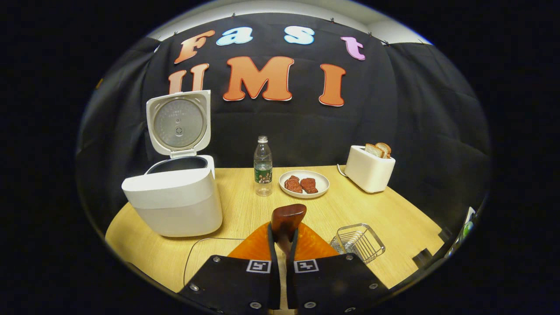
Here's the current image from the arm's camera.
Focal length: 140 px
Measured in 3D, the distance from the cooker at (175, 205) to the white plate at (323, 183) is fifty-two centimetres.
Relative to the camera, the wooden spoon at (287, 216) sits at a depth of ten centimetres.
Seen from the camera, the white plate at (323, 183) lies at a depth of fifty-five centimetres.
